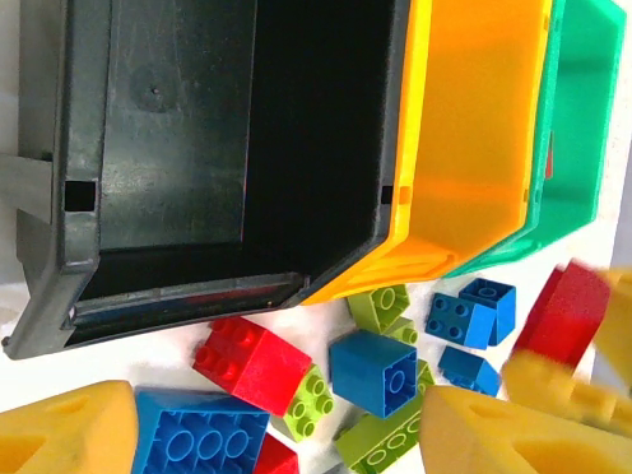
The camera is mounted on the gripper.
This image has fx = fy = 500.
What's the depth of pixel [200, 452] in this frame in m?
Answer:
0.219
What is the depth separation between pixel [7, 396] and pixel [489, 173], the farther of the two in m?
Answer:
0.107
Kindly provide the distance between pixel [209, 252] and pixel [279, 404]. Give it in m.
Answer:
0.079
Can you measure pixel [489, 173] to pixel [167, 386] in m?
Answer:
0.201
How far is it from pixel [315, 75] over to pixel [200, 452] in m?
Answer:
0.169
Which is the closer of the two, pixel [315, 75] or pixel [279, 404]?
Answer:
pixel [315, 75]
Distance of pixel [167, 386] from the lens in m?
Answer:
0.225
